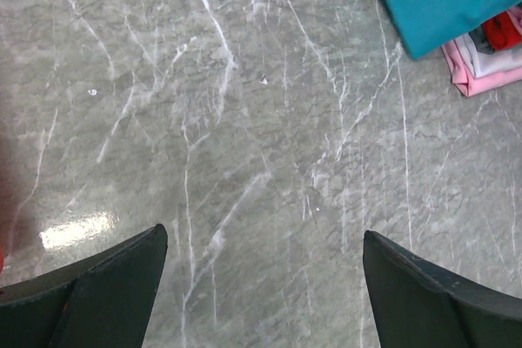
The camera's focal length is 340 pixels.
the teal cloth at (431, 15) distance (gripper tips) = 45 cm
